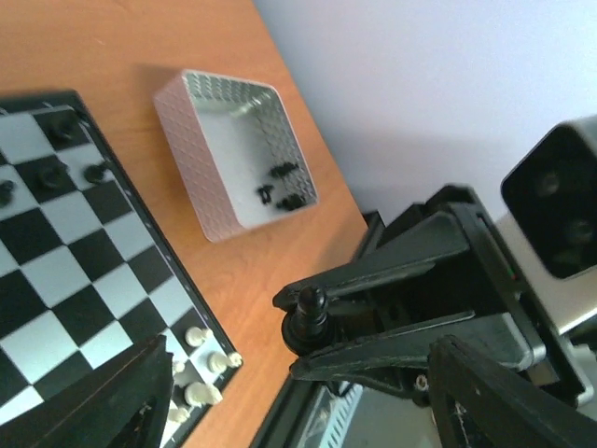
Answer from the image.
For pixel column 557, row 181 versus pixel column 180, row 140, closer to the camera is pixel column 557, row 181.
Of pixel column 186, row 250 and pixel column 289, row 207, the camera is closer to pixel column 186, row 250.
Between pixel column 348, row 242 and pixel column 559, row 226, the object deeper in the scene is pixel column 348, row 242.
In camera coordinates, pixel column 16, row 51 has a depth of 283 mm.
